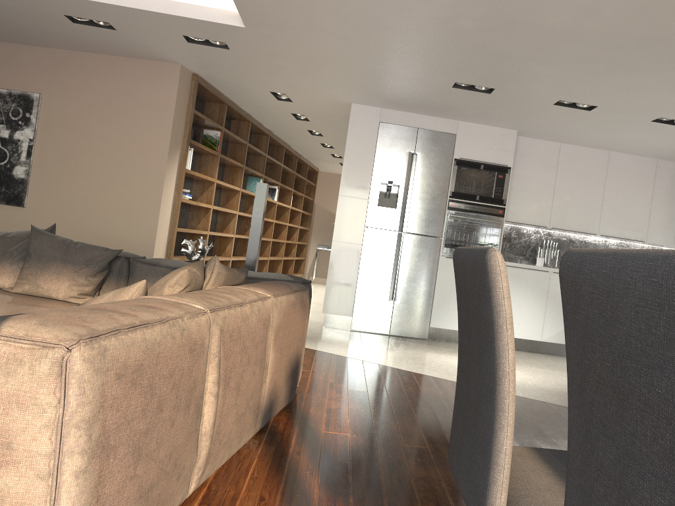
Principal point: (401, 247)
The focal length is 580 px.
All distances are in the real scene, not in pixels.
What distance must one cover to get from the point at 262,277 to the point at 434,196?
11.3 ft

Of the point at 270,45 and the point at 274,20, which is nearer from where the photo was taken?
the point at 274,20

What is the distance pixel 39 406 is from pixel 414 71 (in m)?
4.33

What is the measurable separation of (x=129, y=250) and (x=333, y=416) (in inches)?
144

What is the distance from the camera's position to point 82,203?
5.85 meters

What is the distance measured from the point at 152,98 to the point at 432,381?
3974 millimetres

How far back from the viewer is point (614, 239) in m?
7.21

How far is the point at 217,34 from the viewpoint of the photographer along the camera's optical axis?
4.77 metres

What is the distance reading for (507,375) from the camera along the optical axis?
1.06 metres

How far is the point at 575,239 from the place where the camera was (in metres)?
7.29

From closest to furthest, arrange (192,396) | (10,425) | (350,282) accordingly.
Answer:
(10,425) → (192,396) → (350,282)

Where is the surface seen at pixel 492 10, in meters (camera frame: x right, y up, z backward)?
(0.57, 1.47, -3.59)

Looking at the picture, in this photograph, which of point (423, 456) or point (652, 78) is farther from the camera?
point (652, 78)

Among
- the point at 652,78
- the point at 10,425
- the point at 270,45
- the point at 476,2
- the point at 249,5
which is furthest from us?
the point at 270,45

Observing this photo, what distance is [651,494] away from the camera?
0.52m

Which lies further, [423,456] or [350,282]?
[350,282]

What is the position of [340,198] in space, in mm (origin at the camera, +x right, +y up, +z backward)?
(-672, 538, -6412)

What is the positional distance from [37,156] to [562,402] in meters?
5.54

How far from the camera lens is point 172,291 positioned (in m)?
2.29

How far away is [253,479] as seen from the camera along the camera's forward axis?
2196 mm

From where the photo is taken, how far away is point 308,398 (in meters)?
3.42

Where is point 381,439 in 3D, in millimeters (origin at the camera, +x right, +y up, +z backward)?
(-97, -954, -2882)

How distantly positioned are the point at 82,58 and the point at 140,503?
18.7 feet
